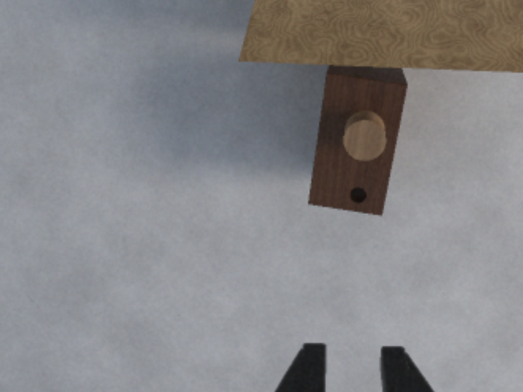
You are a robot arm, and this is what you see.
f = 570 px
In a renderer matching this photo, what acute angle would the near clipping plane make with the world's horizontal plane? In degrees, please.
24
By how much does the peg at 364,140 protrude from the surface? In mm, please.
20
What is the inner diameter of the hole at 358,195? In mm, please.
10
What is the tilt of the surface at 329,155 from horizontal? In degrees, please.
0
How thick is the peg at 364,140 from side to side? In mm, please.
22
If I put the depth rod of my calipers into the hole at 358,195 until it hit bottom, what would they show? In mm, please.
9
